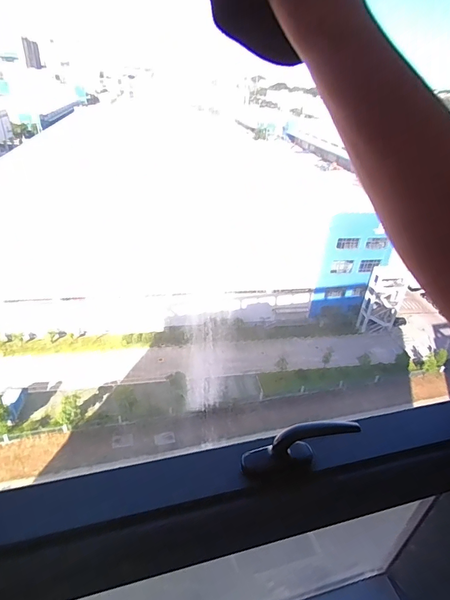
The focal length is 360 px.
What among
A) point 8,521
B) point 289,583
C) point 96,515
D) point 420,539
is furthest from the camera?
point 289,583

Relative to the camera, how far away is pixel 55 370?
55.7 cm

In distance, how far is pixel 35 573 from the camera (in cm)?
36.2

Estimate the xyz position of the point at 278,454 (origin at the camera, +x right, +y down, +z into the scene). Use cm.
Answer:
(6.2, 17.9, 41.4)

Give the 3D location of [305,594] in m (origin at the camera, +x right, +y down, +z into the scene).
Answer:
(0.172, 0.633, 0.773)

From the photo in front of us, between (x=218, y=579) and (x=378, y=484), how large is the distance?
1.704ft

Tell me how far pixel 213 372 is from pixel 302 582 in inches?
25.90

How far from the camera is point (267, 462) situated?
0.414m

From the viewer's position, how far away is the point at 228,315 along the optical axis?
1.201 ft

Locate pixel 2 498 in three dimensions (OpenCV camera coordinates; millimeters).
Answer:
(-248, 222, 401)

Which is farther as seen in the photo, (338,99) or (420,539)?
(420,539)

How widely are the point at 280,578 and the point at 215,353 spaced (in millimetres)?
674

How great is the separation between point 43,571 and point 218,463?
0.734 ft

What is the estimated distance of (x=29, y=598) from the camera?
1.229 ft

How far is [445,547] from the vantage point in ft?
2.135

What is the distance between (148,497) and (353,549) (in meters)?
0.532

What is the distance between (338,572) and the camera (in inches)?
29.88

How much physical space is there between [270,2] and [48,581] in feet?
1.727

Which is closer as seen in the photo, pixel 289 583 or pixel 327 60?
pixel 327 60

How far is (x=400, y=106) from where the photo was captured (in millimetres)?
195

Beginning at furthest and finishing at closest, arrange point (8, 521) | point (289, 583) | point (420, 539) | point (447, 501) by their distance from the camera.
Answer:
point (289, 583)
point (420, 539)
point (447, 501)
point (8, 521)

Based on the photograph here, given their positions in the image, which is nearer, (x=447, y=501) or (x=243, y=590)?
(x=447, y=501)

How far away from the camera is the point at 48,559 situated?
35.7 centimetres
